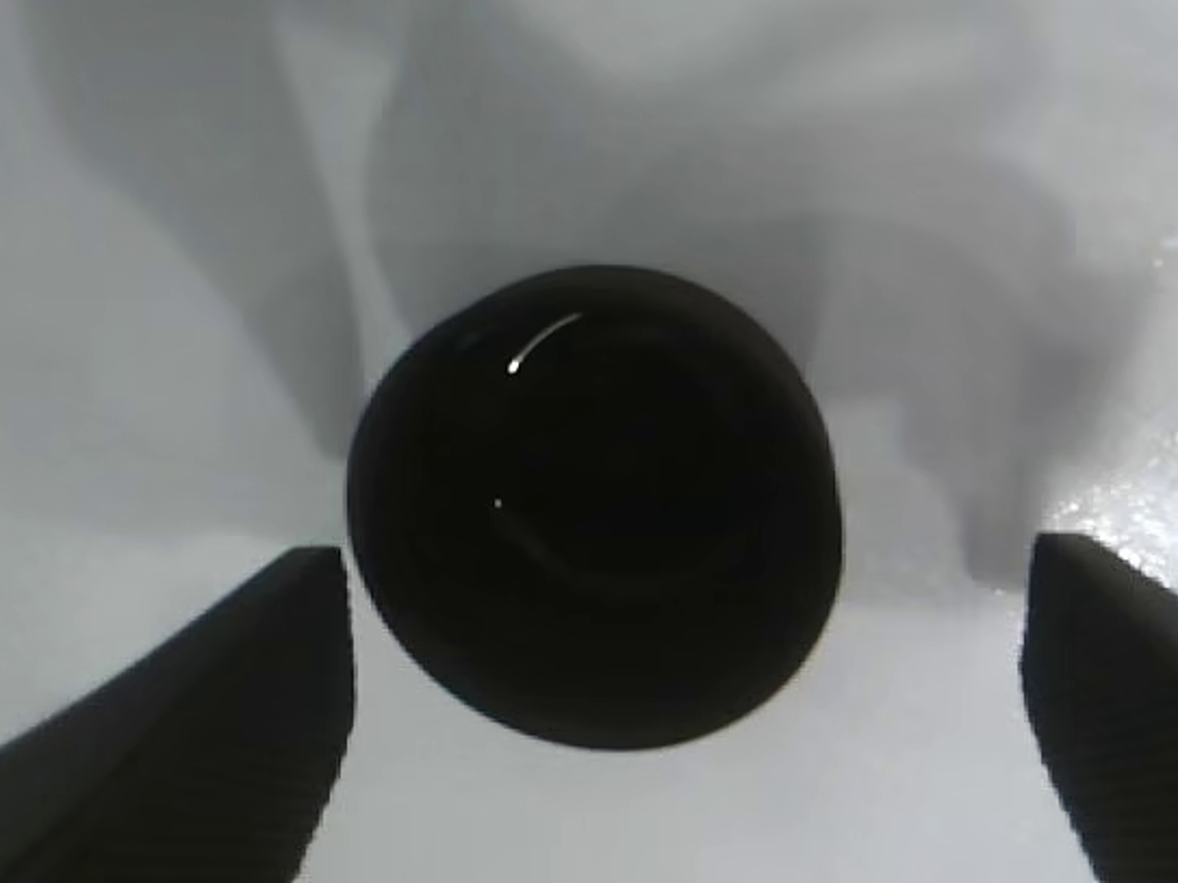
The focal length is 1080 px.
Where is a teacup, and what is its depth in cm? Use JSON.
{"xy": [597, 532], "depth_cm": 14.3}
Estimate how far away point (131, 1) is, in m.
0.14
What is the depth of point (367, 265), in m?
0.15
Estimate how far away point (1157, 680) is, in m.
0.09
